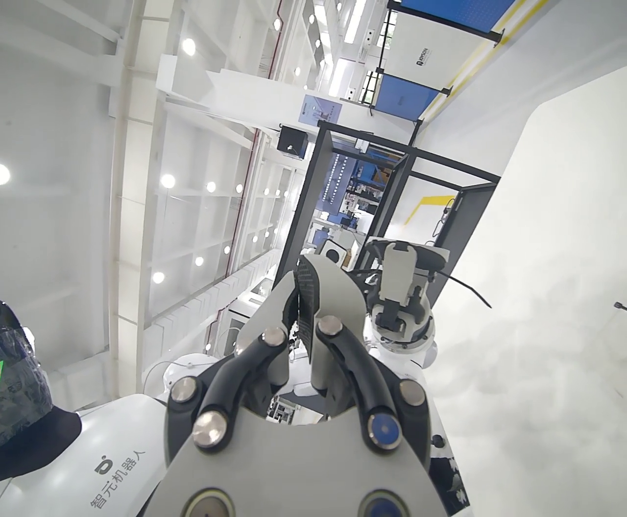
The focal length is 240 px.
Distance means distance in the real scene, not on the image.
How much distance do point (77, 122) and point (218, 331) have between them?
4224 mm

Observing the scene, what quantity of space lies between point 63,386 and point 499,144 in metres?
4.976

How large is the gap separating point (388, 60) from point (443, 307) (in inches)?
153.21

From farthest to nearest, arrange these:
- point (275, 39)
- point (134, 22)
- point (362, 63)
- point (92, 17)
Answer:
point (362, 63), point (275, 39), point (134, 22), point (92, 17)

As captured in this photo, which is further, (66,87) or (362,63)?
(362,63)

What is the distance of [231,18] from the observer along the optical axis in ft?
10.446

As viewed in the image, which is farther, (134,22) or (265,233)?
(265,233)

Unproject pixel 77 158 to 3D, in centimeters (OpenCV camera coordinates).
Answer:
(-229.9, -97.0, 222.8)

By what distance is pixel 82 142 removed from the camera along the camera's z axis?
7.294 feet

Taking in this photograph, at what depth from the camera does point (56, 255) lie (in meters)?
2.320

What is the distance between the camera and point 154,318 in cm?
369.9

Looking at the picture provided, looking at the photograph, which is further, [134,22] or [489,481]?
[134,22]

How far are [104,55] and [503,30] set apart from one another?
13.231 ft

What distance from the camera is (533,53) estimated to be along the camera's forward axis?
155.1 centimetres

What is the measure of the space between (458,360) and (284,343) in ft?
1.585

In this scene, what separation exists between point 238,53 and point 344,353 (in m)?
4.885

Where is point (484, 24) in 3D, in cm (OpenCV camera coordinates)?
(176.9, -230.7, 207.1)

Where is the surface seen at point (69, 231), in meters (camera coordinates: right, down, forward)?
(-2.503, -0.257, 2.376)

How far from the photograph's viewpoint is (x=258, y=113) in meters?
3.158

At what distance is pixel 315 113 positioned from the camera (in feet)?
11.390

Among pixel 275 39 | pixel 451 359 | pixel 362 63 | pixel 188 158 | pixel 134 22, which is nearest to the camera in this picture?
pixel 451 359

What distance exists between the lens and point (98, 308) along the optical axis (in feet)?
9.766

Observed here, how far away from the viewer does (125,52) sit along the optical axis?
215.4 centimetres
